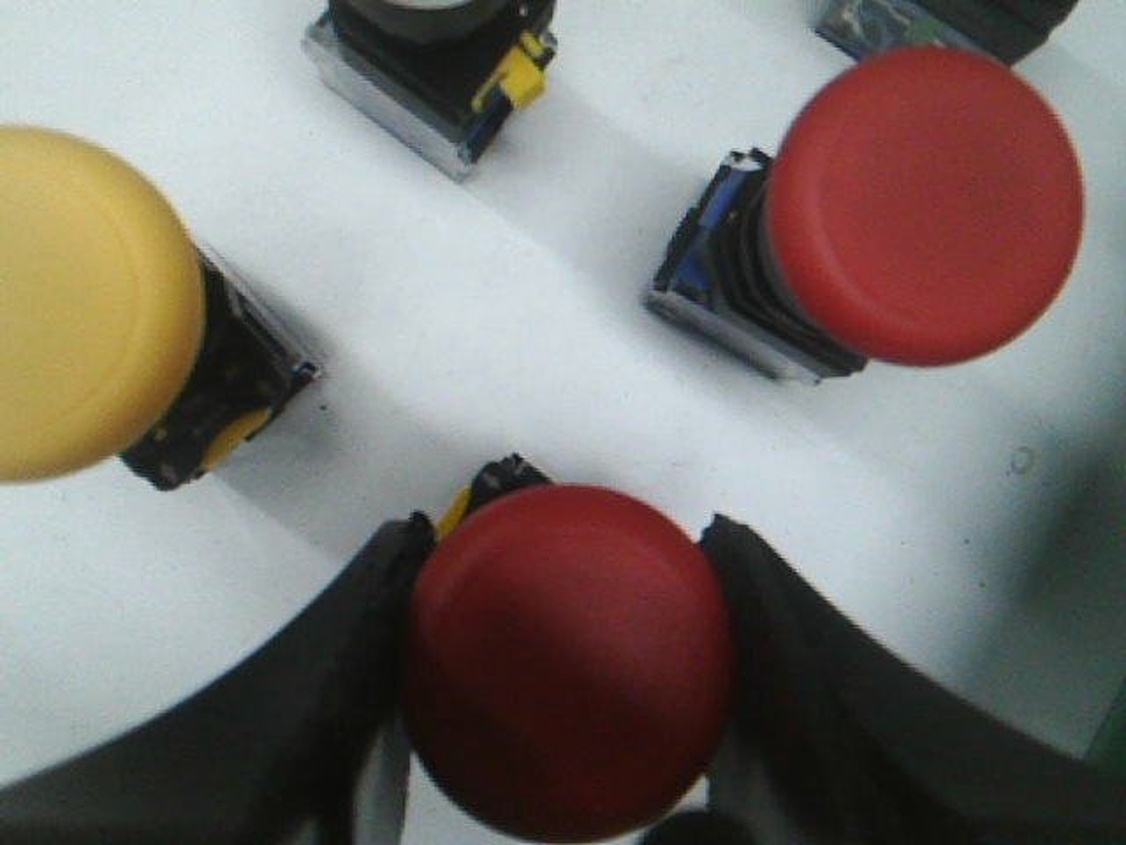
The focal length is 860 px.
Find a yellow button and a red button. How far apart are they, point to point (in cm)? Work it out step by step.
Yellow button: pixel (99, 264), depth ≈ 9.1 cm
Red button: pixel (924, 206), depth ≈ 10.2 cm
Difference in the image plane ≈ 9.2 cm
Depth difference = 10.2 − 9.1 = 1.1 cm
Straight-line distance = √(difference in the image plane² + depth difference²) = √(9.2² + 1.1²) = 9.3 cm
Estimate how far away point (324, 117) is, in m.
0.170
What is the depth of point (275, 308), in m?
0.167
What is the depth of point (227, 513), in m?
0.163
